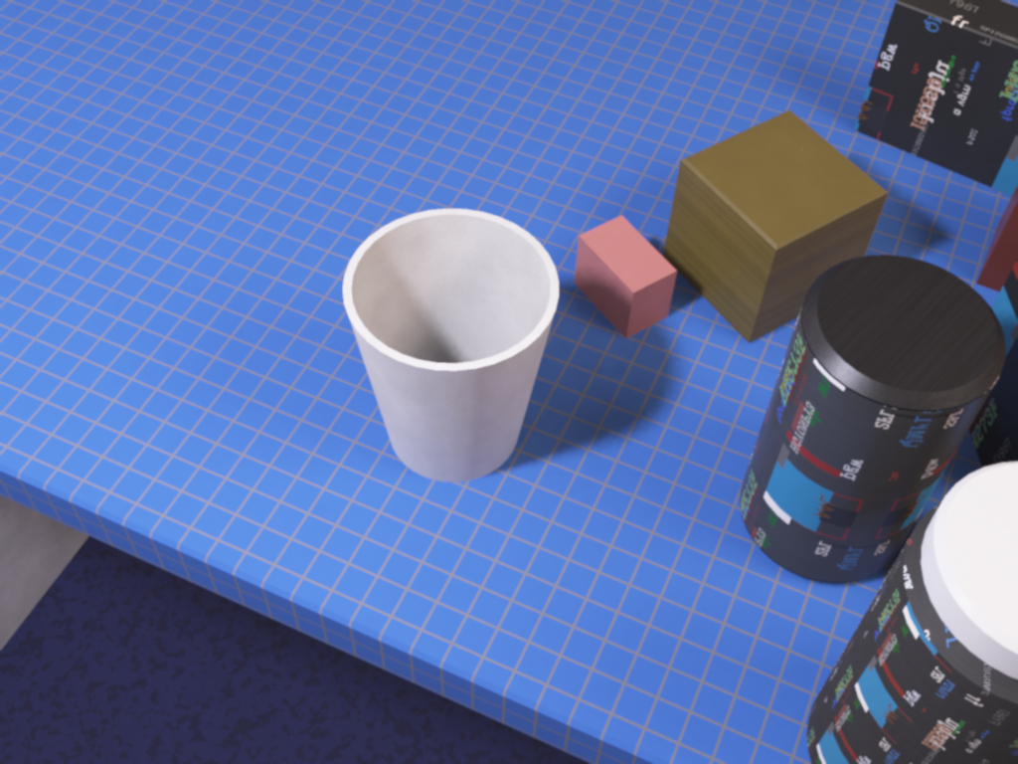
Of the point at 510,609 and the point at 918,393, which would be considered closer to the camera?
the point at 918,393

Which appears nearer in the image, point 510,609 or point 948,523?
point 948,523

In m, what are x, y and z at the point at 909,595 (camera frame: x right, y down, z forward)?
(0.108, 0.058, 0.325)

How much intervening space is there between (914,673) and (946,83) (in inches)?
13.76

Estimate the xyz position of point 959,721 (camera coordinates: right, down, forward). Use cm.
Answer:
(12.3, 9.2, 32.6)

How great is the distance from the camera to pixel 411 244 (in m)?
0.462

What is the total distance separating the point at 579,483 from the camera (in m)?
0.492

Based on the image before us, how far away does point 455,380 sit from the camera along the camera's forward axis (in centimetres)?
41.8

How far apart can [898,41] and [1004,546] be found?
1.124 ft

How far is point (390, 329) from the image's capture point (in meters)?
0.480

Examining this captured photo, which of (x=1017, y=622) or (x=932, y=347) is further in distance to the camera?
(x=932, y=347)

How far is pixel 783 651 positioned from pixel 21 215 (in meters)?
0.403

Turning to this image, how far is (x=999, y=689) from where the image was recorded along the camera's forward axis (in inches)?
12.13

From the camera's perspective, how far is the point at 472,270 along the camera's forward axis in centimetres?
47.6

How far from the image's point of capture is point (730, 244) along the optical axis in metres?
0.516

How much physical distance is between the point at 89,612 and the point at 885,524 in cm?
110.4

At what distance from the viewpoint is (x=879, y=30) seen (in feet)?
2.235
